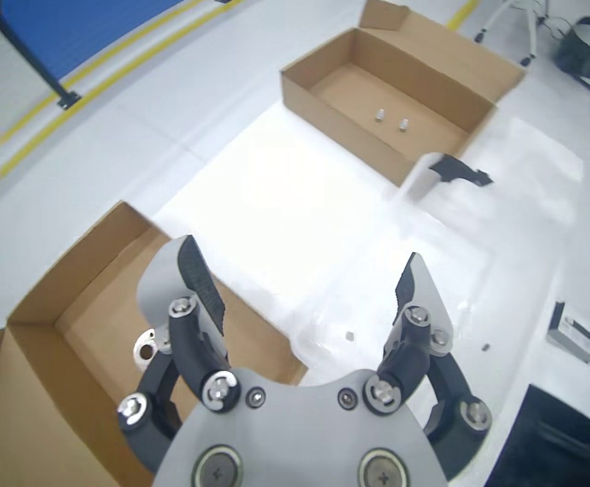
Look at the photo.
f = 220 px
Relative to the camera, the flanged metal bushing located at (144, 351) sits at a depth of 11.3 in.
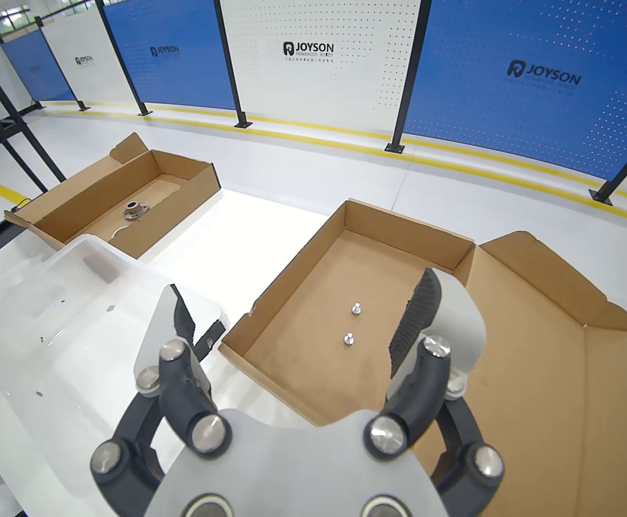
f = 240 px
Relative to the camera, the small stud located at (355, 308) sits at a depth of 14.0 in.
